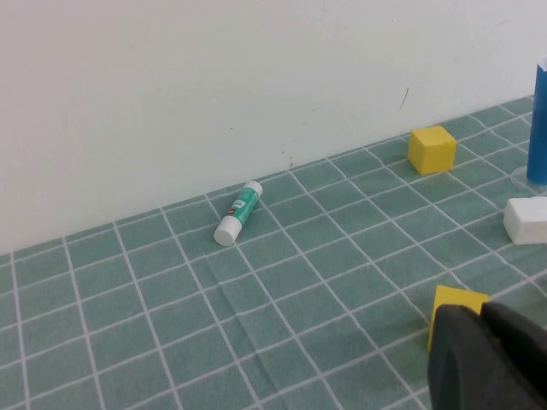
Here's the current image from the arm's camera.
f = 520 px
Q1. Need to know how much deeper the surface at <308, 64> is than the surface at <177, 31>. (in cm) Answer in a sentence.
A1. The depth of the surface at <308, 64> exceeds that of the surface at <177, 31> by 7.2cm.

Q2. Need depth of the surface at <247, 132> from the camera. (in cm) Answer in a sentence.
A2. The image puts the surface at <247, 132> at a depth of 53.9cm.

Q3. Does the gap between the lens and the surface at <411, 32> exceed 30cm?
A3. yes

Q4. whether the surface at <473, 42> is farther from the viewer than the surface at <314, 233>
A4. yes

Q5. Estimate how far from the lens the surface at <55, 136> is. (in cm) Answer in a sentence.
A5. The estimated depth of the surface at <55, 136> from the camera is 46.1cm.

Q6. What is the true 3D distance from the surface at <177, 31> to the surface at <411, 32>, in cm? Answer in a sentence.
A6. distance from the surface at <177, 31> to the surface at <411, 32> is roughly 24.8cm

